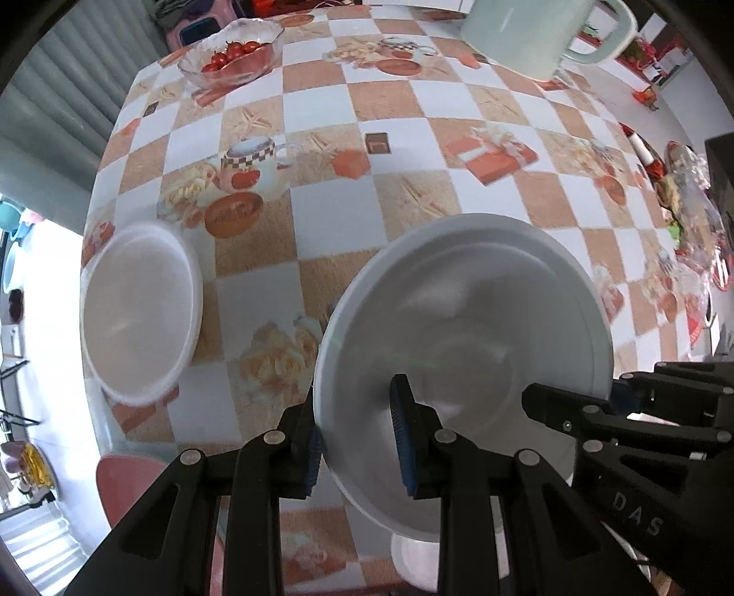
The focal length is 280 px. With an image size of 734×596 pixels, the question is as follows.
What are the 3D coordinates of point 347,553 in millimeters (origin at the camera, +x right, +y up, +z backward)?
(-13, -190, -163)

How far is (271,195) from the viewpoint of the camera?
19.3 cm

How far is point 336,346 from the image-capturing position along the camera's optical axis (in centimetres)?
8.3

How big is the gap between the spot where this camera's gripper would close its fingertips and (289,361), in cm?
7.0

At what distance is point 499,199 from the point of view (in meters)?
0.198

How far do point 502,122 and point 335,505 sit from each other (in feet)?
1.202

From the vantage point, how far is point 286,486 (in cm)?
6.3

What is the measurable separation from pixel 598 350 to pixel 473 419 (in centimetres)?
6.6

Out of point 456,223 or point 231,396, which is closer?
point 456,223

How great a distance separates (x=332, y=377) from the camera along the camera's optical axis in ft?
0.273

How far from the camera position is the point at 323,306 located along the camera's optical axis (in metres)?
0.185

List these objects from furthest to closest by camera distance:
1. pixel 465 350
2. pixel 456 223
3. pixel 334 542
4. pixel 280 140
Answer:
pixel 280 140
pixel 334 542
pixel 465 350
pixel 456 223

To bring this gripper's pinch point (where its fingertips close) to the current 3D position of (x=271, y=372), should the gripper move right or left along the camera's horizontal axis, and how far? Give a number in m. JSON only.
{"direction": "left", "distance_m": 0.060}

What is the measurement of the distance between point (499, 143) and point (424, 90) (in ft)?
0.299

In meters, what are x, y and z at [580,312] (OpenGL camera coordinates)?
(0.089, 0.000, -0.092)

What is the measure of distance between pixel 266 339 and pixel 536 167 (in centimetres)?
27.6

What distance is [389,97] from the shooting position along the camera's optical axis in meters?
0.208

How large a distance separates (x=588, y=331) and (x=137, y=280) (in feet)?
0.981

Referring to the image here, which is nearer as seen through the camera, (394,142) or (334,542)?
(334,542)

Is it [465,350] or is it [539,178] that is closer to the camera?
[465,350]

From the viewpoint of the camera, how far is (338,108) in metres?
0.205

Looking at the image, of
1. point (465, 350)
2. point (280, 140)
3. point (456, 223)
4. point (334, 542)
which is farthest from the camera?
point (280, 140)

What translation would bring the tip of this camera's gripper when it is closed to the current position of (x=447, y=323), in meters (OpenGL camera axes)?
(0.035, 0.030, 0.015)

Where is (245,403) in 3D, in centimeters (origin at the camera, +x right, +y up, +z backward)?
(-8.1, -6.3, -17.6)

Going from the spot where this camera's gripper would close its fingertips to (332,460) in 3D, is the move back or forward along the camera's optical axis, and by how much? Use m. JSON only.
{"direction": "back", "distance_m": 0.048}

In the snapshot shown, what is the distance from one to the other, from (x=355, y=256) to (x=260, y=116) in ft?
0.554

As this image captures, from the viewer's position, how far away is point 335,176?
19.6cm
